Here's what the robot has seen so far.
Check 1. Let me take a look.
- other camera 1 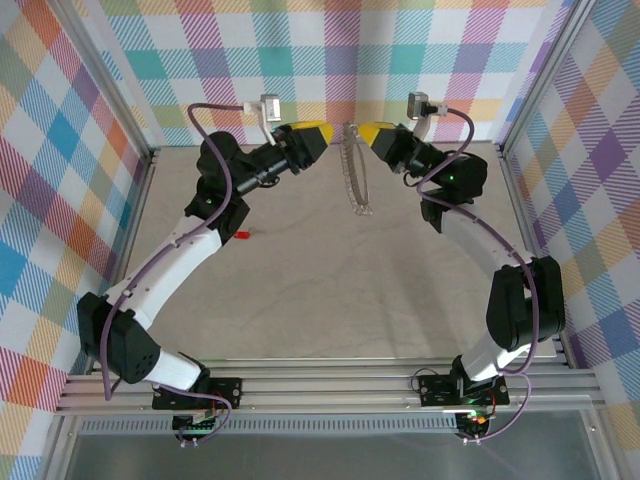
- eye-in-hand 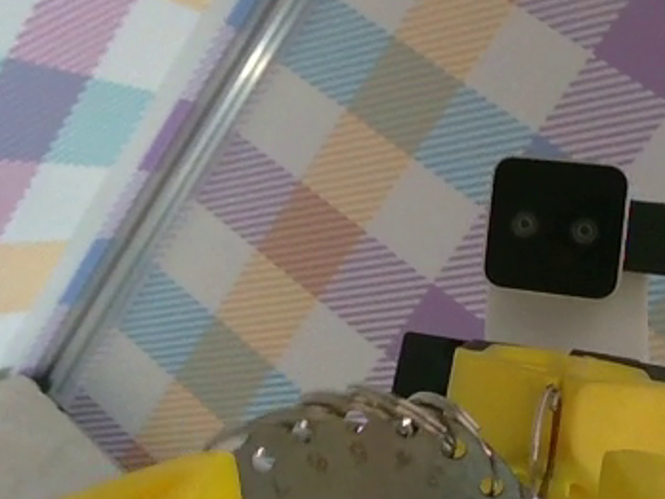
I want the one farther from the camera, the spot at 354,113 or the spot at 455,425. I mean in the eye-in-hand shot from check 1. The spot at 354,113
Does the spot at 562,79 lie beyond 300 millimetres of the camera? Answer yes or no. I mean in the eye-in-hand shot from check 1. Yes
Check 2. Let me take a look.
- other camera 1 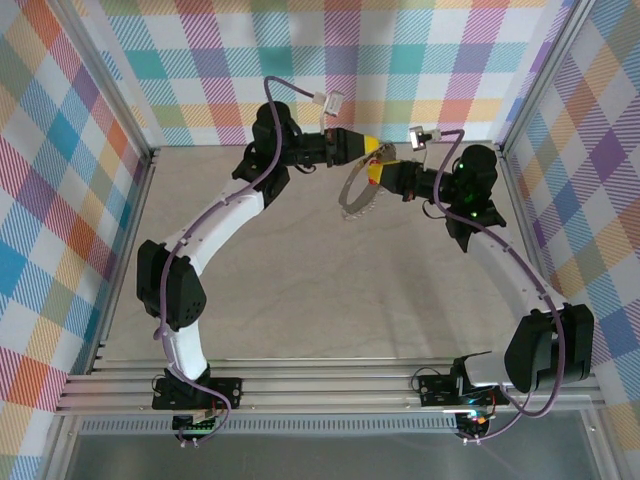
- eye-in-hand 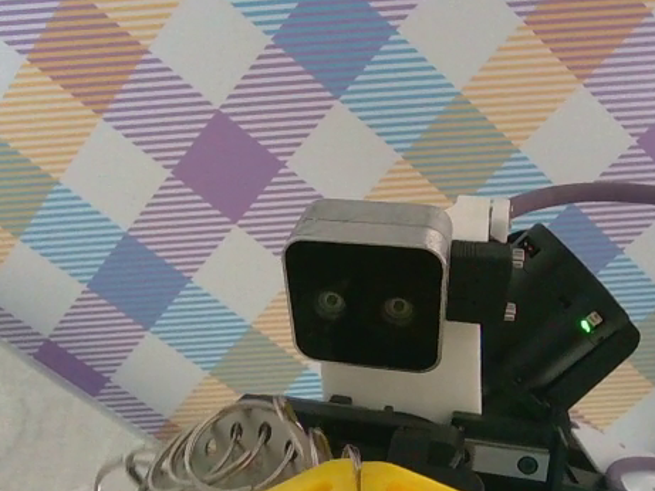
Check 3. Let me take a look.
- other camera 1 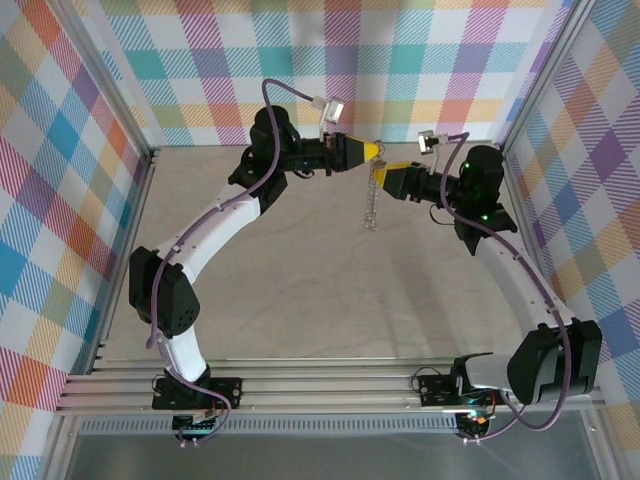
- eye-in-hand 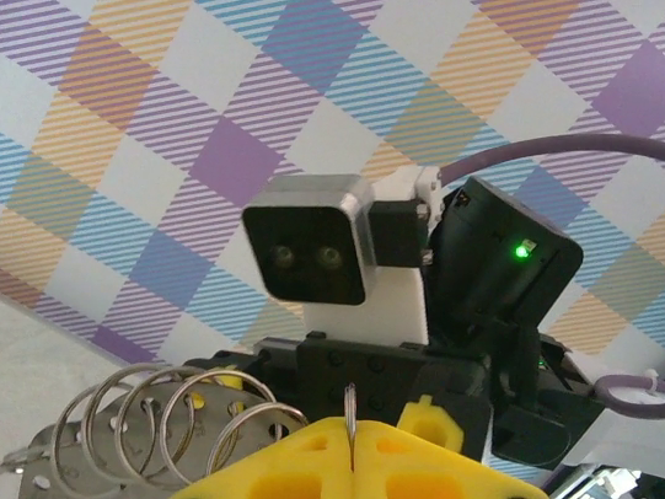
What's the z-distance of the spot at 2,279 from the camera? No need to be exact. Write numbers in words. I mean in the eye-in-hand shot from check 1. Seven hundred thirty-eight millimetres
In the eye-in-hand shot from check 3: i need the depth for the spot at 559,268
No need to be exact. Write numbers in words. Two hundred twenty-eight millimetres
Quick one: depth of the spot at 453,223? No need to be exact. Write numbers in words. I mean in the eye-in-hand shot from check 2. One hundred forty-nine millimetres
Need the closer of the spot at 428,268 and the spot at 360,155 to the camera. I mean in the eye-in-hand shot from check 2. The spot at 428,268
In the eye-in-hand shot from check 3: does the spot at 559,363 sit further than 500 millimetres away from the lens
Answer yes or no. No
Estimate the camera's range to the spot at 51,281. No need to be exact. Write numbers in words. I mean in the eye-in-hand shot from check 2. Six hundred sixty-one millimetres
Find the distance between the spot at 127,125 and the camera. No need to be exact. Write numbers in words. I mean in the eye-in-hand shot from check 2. Six hundred one millimetres
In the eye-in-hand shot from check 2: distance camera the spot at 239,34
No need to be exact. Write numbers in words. Five hundred sixty-eight millimetres
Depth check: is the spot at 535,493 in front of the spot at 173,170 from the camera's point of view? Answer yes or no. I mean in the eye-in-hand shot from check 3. Yes
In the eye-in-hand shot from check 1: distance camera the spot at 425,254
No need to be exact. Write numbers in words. Seven hundred thirty-three millimetres
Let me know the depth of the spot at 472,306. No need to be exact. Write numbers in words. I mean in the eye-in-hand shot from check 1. Seven hundred sixteen millimetres
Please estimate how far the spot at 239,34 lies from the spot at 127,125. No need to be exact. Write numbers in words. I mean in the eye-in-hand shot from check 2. One hundred fifty-two millimetres
